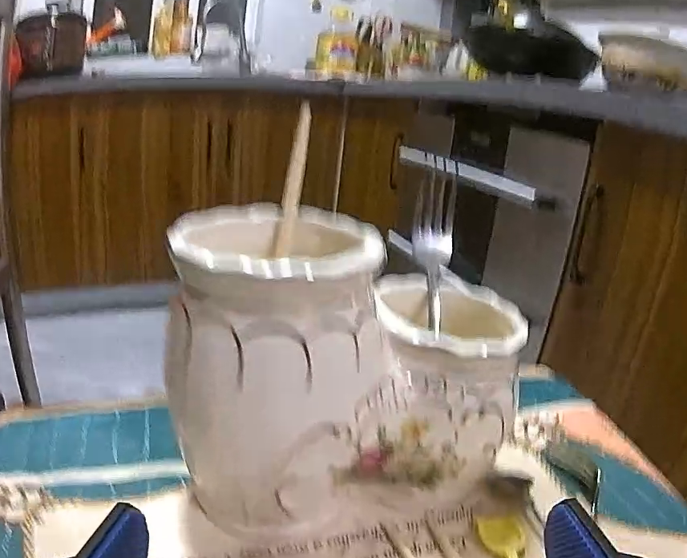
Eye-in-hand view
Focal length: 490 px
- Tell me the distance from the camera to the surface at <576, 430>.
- 32 cm
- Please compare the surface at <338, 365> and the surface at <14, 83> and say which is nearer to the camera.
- the surface at <338, 365>
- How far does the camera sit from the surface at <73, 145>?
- 133 cm
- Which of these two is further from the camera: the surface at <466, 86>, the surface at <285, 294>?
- the surface at <466, 86>
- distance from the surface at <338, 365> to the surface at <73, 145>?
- 149 cm
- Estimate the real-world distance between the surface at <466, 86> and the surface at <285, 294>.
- 89 cm
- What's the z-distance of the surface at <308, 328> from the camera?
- 17 cm
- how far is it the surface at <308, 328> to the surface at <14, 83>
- 149 cm
